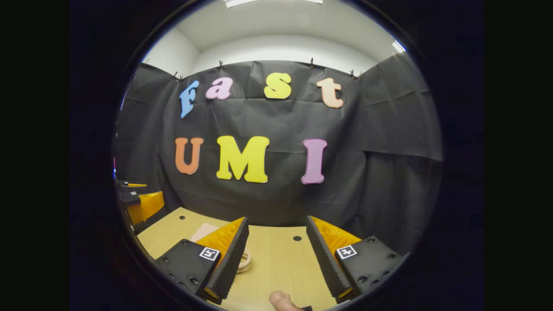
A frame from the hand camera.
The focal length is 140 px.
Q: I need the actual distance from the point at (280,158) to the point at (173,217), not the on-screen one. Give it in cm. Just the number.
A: 88.2
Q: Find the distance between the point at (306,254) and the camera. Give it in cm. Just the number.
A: 62.1
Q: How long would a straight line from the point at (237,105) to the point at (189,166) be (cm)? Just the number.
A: 59.1
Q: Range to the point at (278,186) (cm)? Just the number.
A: 83.9
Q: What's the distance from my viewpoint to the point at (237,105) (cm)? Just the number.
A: 82.3
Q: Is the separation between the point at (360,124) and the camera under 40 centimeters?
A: no
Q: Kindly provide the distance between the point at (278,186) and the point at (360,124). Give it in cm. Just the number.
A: 76.1
